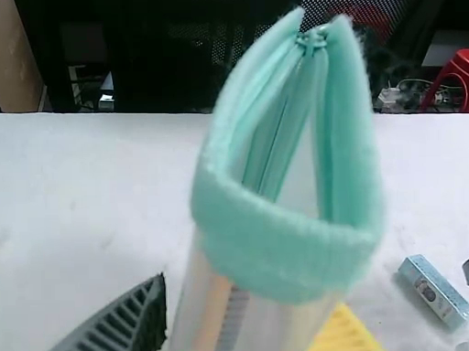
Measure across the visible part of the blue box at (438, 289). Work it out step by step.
Physical span: about 2.1 cm
Endpoints: (425, 301), (447, 281)
Apparent span = sqrt((447 - 425)^2 + (301 - 281)^2) = 30 px
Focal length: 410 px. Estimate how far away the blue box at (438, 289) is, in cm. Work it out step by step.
Distance = focal length * physical span / apparent span = 410 * 2.1 / 30 = 28.7 cm
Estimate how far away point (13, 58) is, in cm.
108.4
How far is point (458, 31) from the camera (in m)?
1.534
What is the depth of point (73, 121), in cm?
47.1
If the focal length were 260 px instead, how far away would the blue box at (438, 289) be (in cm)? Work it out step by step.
Distance = focal length * physical span / apparent span = 260 * 2.1 / 30 = 18.2 cm
